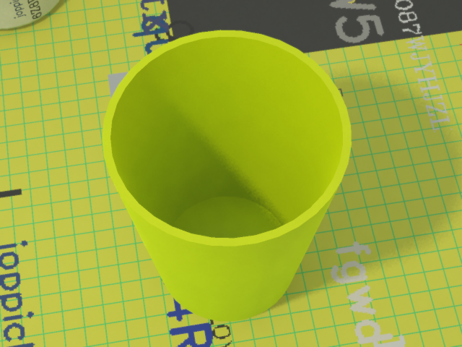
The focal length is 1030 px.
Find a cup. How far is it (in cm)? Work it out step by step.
Pixel: (227, 165)
Endpoints: (159, 273), (276, 39)
Span in the image = √((276 - 159)² + (273 - 39)²) = 262 px
Actual span ≈ 10.8 cm
Distance from the camera = focal length · actual span / span in the image = 1030 · 10.8 / 262 = 42.5 cm
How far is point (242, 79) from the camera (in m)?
0.408
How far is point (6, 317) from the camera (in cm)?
45.2
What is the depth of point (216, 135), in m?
0.438
